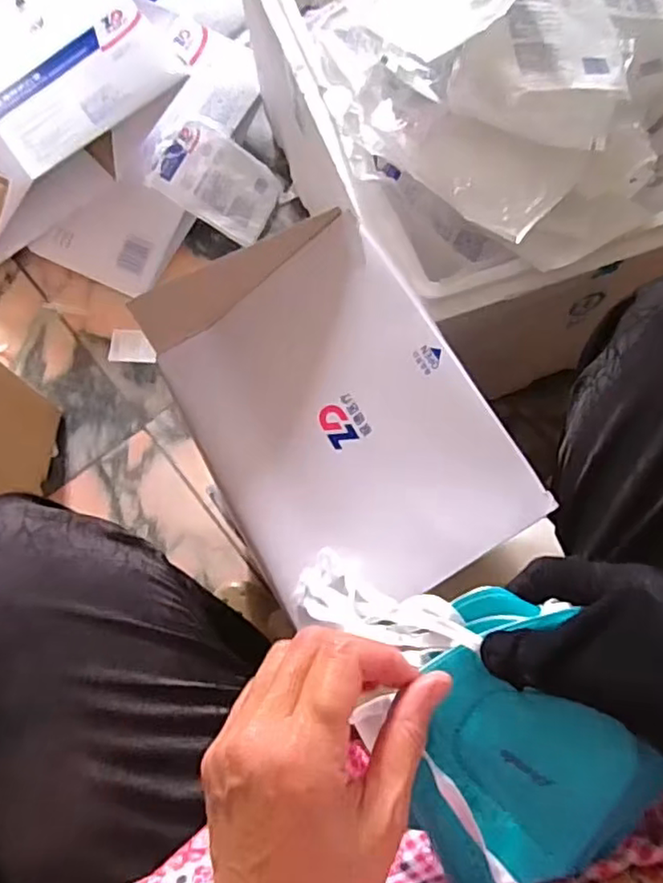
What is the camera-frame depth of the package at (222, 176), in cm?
93.7
